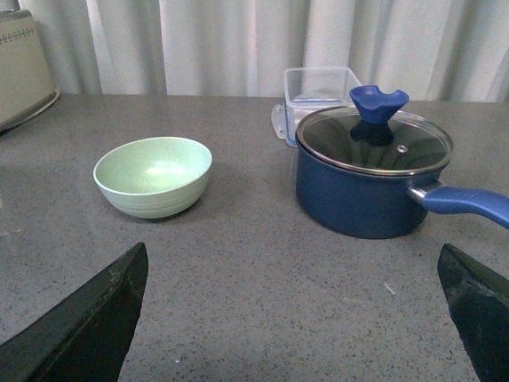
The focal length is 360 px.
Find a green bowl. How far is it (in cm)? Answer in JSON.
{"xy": [151, 178], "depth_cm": 46.5}
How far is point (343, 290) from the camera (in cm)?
31.9
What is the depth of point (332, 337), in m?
0.279
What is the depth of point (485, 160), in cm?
53.3
